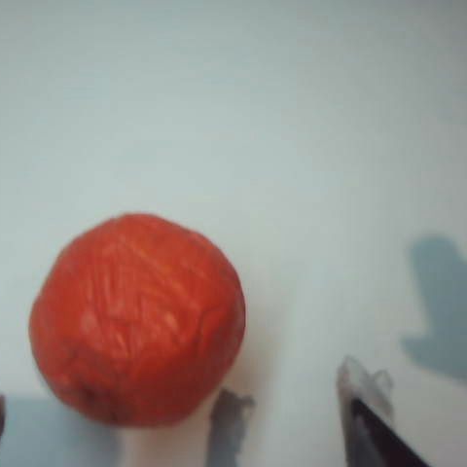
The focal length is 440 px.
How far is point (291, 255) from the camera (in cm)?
24.0
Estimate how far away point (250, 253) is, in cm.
23.4
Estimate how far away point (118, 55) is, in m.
0.32
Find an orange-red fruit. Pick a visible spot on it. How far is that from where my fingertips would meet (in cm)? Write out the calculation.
Where the fingertips would meet: pixel (168, 411), depth ≈ 9.5 cm
Orange-red fruit: pixel (137, 316), depth ≈ 12.5 cm
Ahead = object depth − fingertip depth = 12.5 − 9.5 = 3.0 cm
Right of the fingertips ≈ -1.2 cm
Down from the fingertips ≈ -1.5 cm
Distance = √(ahead² + right² + down²) = √(3.0² + (-1.2)² + (-1.5)²) = 3.6 cm
